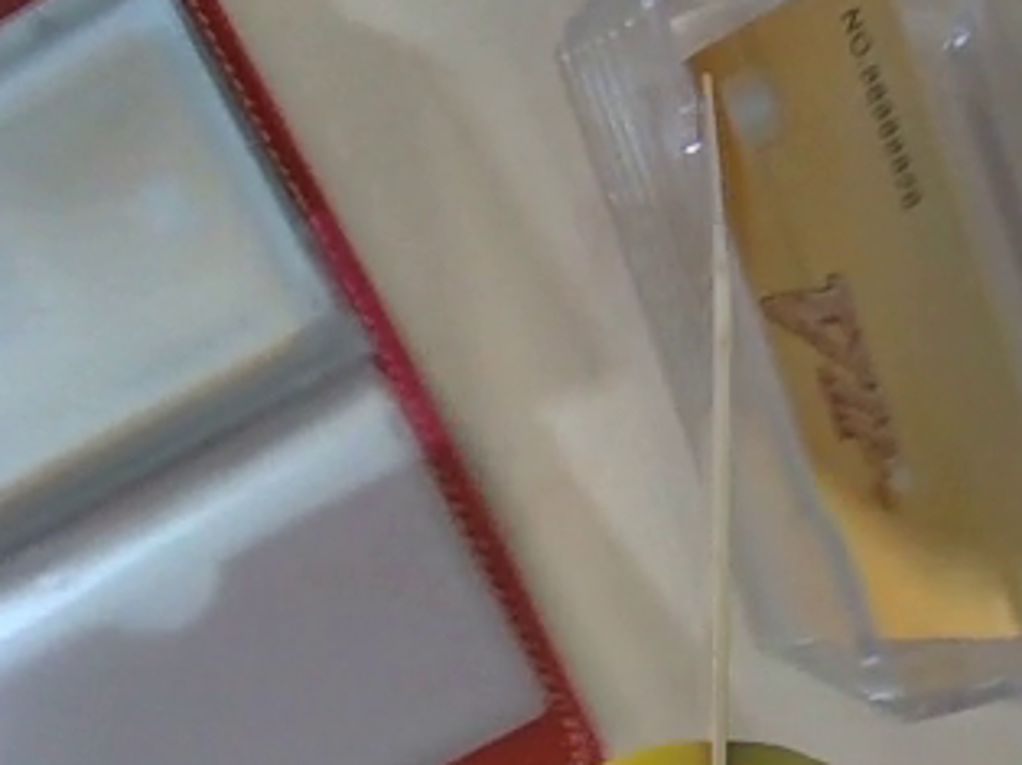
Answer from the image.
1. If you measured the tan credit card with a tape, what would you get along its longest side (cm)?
8.4 centimeters
